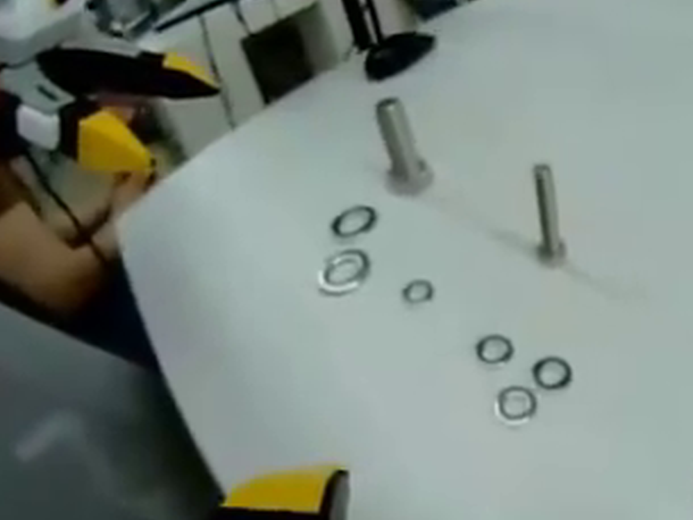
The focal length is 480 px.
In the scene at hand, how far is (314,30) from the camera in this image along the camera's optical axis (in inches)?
86.26

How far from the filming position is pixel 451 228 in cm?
30.1

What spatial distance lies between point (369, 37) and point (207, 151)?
488 millimetres

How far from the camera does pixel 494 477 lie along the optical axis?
7.05 inches

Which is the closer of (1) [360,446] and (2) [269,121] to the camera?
(1) [360,446]

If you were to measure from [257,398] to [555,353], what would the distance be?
163 mm

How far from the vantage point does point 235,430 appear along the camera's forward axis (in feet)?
0.836

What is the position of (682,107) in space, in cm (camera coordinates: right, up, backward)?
(26.4, 13.0, -30.7)

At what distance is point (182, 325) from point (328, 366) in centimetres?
14.0

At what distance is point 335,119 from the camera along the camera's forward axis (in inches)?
19.73

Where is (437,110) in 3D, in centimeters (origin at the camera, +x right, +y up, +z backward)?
(8.1, 14.2, -43.3)

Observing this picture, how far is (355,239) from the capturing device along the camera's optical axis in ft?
1.088

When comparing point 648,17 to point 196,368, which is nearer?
point 196,368

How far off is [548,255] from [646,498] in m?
0.143

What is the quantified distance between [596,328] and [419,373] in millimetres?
91

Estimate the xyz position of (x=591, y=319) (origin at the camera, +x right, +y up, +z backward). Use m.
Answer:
(0.118, -0.030, -0.212)

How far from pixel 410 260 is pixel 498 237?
56mm

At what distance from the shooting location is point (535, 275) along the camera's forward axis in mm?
246

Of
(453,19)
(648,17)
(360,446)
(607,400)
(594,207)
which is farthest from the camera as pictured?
(453,19)

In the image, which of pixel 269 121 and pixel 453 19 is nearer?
pixel 269 121

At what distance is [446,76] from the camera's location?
0.490 m

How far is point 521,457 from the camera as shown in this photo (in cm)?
18.0

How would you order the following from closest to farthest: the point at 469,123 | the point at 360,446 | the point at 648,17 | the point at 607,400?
the point at 607,400, the point at 360,446, the point at 469,123, the point at 648,17
